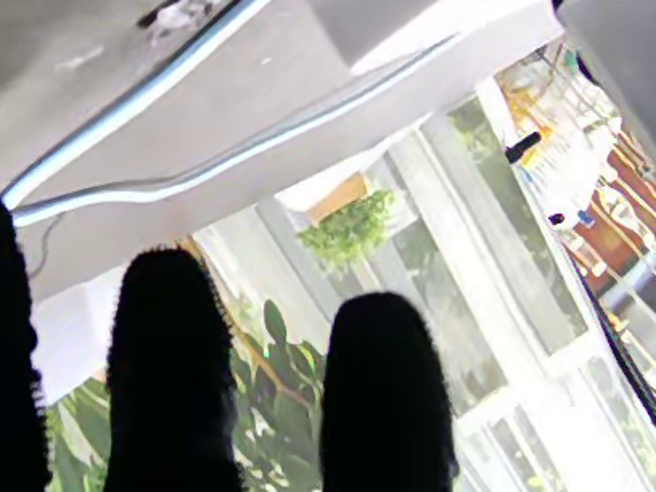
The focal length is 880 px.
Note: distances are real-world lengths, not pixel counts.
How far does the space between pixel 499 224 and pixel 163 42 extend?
104.3 centimetres

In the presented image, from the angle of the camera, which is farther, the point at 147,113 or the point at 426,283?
the point at 426,283

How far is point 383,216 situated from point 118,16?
0.91 meters

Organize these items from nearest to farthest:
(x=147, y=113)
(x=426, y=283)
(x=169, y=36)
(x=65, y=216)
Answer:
(x=169, y=36), (x=147, y=113), (x=65, y=216), (x=426, y=283)

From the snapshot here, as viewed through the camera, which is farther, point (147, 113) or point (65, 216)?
point (65, 216)

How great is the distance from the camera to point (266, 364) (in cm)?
82.8

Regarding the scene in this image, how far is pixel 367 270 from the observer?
0.98 metres

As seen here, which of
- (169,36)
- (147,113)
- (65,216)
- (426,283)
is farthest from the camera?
(426,283)

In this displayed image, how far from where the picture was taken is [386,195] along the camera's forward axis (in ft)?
3.44

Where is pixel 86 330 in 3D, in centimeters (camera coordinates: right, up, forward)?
(-17.7, -6.3, 62.9)

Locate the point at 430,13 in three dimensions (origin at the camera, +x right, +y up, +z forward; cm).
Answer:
(1.0, 2.6, 10.4)

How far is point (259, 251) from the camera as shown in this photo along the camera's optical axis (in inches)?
34.68

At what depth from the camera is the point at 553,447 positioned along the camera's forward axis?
1.06 meters

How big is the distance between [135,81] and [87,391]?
19.66 inches

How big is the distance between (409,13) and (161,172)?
0.21 metres

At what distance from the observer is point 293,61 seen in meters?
0.25

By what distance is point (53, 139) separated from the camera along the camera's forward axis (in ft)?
0.60

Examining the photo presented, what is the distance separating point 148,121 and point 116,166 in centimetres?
3.6

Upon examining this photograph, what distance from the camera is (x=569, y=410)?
3.658 ft

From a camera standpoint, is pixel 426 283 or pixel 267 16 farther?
pixel 426 283

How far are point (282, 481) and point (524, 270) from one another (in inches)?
19.76

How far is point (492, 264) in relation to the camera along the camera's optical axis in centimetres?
113.4

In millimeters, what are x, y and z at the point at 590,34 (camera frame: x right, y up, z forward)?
(38, 32, 148)
